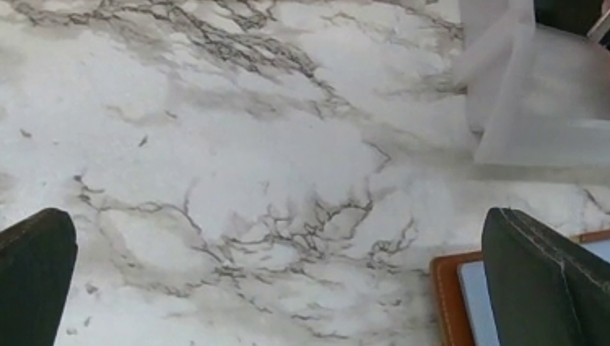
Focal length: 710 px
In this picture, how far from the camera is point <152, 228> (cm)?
34.2 cm
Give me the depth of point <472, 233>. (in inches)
14.8 in
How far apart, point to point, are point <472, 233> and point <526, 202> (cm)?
3.8 cm
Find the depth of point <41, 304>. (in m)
0.131 m
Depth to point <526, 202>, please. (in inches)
15.3 in
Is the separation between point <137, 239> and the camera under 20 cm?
no
